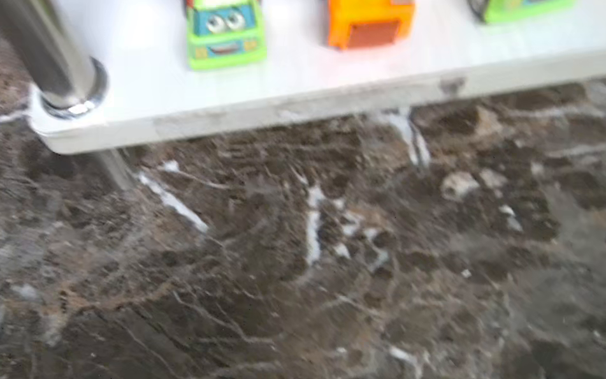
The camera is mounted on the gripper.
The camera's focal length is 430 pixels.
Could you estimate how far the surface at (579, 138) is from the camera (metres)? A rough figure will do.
0.25
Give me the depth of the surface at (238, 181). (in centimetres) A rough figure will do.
23
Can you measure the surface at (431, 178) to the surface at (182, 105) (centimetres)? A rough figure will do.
13
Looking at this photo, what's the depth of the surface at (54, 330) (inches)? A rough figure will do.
7
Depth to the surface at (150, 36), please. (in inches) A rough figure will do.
7
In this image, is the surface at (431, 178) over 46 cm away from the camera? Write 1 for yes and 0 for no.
0
